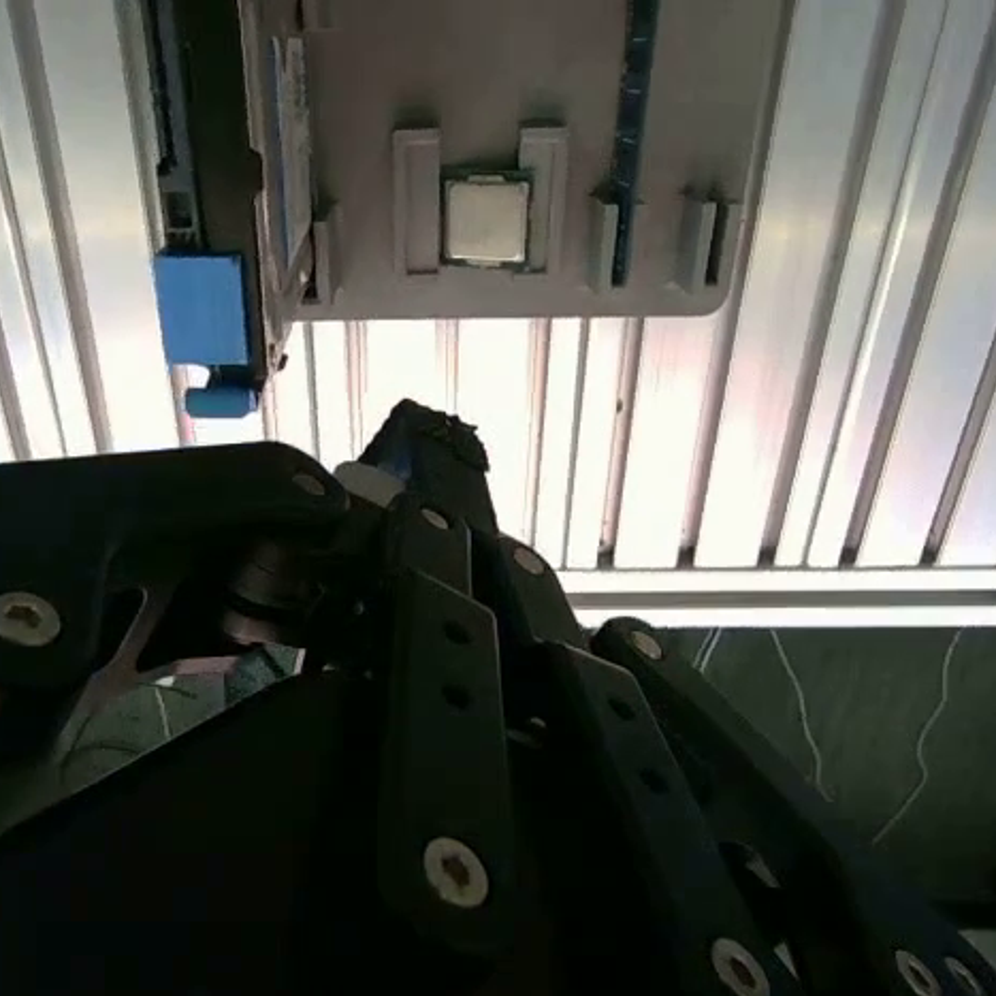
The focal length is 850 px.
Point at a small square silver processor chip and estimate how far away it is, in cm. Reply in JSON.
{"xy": [485, 203], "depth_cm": 32.3}
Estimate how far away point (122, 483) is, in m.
0.095
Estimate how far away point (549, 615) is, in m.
0.117
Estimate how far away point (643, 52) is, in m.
0.290
